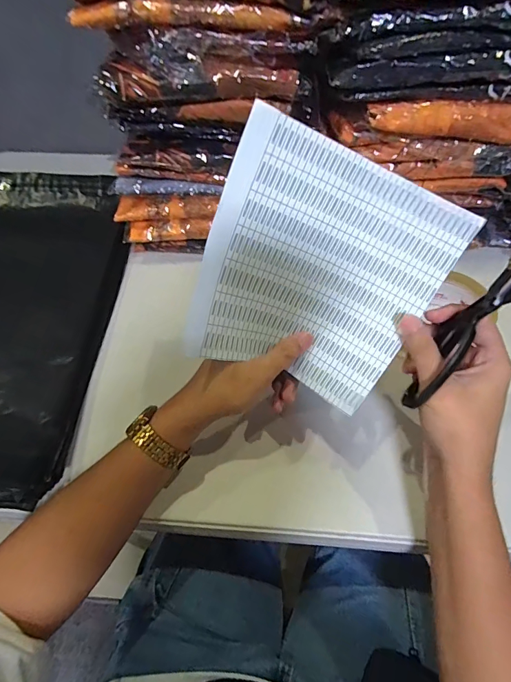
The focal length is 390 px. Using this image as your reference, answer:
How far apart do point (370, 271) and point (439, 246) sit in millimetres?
56

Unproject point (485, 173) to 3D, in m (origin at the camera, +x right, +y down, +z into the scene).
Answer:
(0.270, -0.196, 0.460)

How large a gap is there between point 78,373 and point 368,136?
0.420 meters

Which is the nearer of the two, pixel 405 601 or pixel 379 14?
pixel 379 14

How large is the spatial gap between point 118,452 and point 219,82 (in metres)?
0.371

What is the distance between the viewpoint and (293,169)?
0.296 meters

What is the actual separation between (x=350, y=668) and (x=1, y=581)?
0.380 meters

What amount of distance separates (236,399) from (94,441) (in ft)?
0.663

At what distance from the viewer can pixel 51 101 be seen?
833 millimetres

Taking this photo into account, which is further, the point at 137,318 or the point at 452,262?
the point at 137,318

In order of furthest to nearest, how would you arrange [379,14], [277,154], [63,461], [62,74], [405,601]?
[62,74], [405,601], [63,461], [379,14], [277,154]

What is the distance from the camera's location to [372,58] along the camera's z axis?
367 mm

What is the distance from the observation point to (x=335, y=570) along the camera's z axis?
0.552 metres

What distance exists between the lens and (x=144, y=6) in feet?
1.134

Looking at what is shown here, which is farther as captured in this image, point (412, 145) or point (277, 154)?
point (412, 145)

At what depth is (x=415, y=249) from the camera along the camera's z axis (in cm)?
32.0

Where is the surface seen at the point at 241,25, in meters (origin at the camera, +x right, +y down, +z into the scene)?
(-0.013, -0.291, 0.361)

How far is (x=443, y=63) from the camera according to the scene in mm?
368

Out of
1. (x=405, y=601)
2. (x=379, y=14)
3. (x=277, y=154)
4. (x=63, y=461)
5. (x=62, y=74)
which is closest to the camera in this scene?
(x=277, y=154)

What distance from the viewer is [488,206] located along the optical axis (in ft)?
1.640

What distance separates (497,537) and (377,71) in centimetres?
42.2

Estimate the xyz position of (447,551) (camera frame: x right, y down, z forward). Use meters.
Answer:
(0.154, 0.168, 0.313)

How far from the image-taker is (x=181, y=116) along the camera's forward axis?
42.9cm
